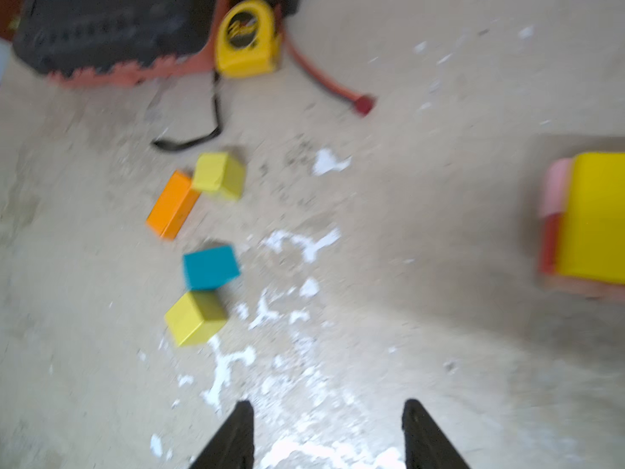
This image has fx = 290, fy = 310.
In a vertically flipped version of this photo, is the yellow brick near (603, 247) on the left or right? right
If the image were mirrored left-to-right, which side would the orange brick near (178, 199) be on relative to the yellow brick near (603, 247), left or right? right
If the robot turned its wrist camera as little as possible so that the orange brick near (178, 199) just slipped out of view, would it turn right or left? right
